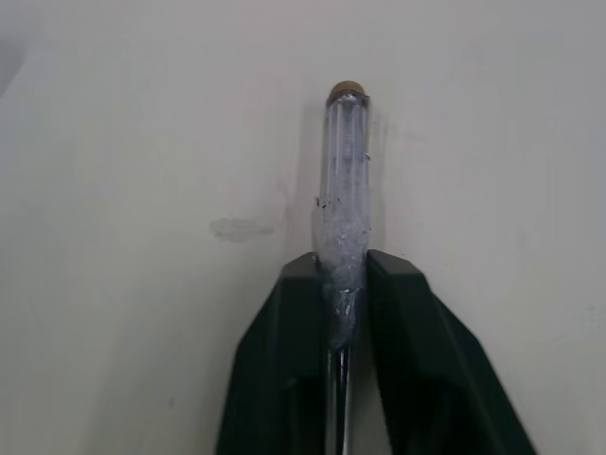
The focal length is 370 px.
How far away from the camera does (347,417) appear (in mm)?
81

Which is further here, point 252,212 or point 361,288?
point 252,212

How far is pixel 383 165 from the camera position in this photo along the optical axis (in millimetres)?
114

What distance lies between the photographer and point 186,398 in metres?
0.085

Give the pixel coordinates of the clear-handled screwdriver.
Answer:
(343, 181)

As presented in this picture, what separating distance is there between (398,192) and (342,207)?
2.4cm

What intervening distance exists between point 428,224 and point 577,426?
0.184 feet

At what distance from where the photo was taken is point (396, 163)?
114 mm

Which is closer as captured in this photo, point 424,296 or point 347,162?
point 424,296

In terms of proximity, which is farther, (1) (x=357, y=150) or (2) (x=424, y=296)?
(1) (x=357, y=150)

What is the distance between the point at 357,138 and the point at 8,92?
128 mm

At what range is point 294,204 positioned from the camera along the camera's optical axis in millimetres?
109

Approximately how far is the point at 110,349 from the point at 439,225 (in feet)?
0.302

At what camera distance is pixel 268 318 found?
68 millimetres

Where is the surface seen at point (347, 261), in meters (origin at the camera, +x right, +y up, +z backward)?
(0.010, -0.008, -0.089)

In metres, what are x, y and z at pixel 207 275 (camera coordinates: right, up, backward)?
(-0.027, -0.013, -0.100)

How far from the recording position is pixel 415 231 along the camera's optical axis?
0.344 feet

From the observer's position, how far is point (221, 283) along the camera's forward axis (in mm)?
99
